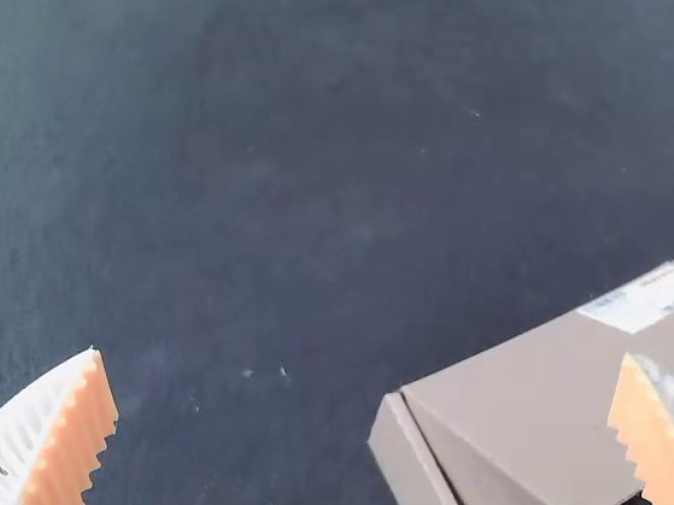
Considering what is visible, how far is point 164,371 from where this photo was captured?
0.360m

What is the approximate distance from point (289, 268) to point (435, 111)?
0.169m

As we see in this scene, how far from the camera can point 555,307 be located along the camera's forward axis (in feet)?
1.304

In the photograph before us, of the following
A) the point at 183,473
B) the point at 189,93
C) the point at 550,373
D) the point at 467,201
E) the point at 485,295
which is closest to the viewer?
the point at 550,373

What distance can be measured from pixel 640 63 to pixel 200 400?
18.68 inches

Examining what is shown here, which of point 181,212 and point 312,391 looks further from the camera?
point 181,212

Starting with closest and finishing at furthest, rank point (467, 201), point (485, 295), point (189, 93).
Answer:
point (485, 295) → point (467, 201) → point (189, 93)

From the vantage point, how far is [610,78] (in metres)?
0.517

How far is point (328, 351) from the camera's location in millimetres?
374

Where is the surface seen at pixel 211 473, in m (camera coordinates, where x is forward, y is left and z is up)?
(0.332, 0.068, -0.117)

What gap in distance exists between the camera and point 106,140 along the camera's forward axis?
1.456 ft

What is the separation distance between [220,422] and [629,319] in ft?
0.715

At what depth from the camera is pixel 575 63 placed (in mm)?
522

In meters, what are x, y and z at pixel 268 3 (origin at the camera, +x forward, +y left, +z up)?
(0.531, 0.061, 0.213)

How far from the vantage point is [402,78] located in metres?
0.491

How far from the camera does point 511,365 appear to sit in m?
0.271

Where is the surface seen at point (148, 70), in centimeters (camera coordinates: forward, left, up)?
(48.2, 14.8, 14.2)

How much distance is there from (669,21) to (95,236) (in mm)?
584

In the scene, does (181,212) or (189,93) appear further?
(189,93)

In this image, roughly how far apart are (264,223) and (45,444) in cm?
32.4

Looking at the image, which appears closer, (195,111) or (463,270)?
(463,270)

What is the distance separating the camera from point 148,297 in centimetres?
38.4
